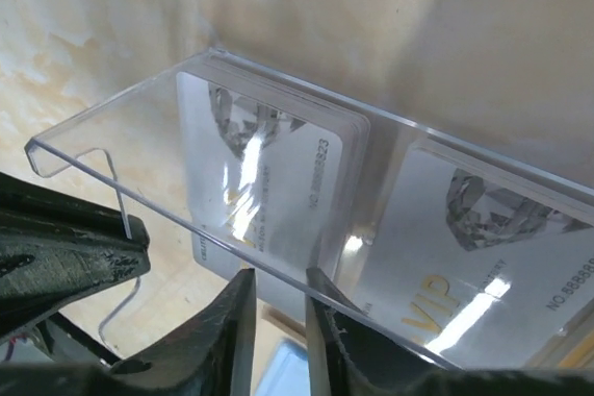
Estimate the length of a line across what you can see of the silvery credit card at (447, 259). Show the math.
True span ≈ 5.6 cm
Endpoints: (378, 230), (574, 313)
Span in pixels = √((574 − 378)² + (313 − 230)²) = 213 px
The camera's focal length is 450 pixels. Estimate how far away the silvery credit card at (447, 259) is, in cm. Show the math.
Depth = focal length × true span / span in pixels = 450 × 5.6 / 213 = 11.8 cm
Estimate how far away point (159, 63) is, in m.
0.152
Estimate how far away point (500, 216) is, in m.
0.112
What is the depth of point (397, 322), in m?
0.152
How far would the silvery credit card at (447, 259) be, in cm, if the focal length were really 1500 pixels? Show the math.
Depth = focal length × true span / span in pixels = 1500 × 5.6 / 213 = 39.4 cm
